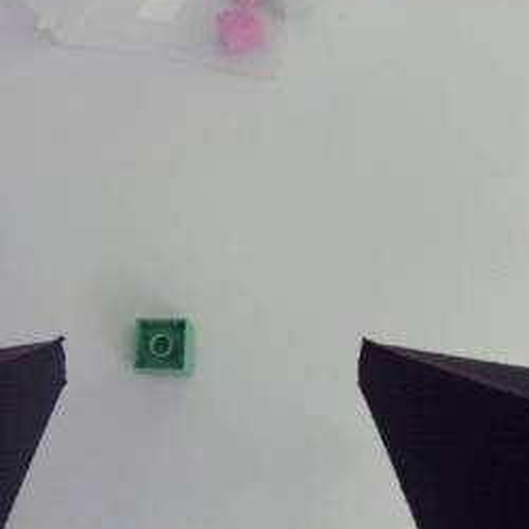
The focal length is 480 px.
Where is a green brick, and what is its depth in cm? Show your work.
Location: (163, 335)
Opposite edges: (134, 345), (193, 345)
Size in the image = 193 − 134 = 59 px
Actual size ≈ 3.6 cm
Distance from the camera = focal length × actual size / size in the image = 480 × 3.6 / 59 = 29.3 cm
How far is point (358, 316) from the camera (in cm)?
28.1
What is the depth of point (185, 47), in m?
0.376
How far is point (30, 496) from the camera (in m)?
0.262
